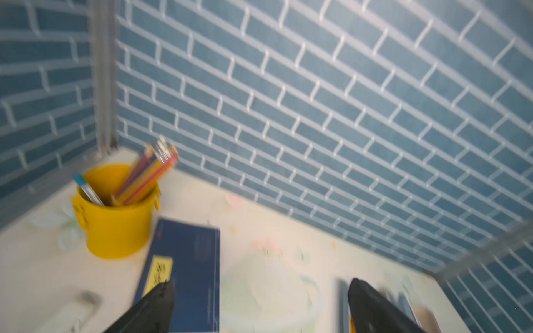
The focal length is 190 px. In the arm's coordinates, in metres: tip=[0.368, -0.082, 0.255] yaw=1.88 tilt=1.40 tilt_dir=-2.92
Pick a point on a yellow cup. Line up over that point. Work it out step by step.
Yellow cup: pixel (115, 227)
Spot straight below the gripper: below the picture
Gap right in the picture ≈ -0.133 m
Gap up in the picture ≈ 0.125 m
Picture right, in the arm's axes = (cos(yaw), sin(yaw)) = (cos(1.88), sin(1.88)) = (-0.304, 0.953)
Picture up, in the arm's axes = (-sin(yaw), cos(yaw)) = (-0.953, -0.304)
Move = gap right · picture right + gap up · picture up = -0.133 · (-0.304, 0.953) + 0.125 · (-0.953, -0.304) = (-0.079, -0.165) m
New position = tip + move = (0.368, -0.082) + (-0.079, -0.165) = (0.289, -0.247) m
Length of the move = √((-0.079)² + (-0.165)²) = 0.183 m
Lined up before the move (within 0.02 m)? 0.183 ≥ 0.02, so no
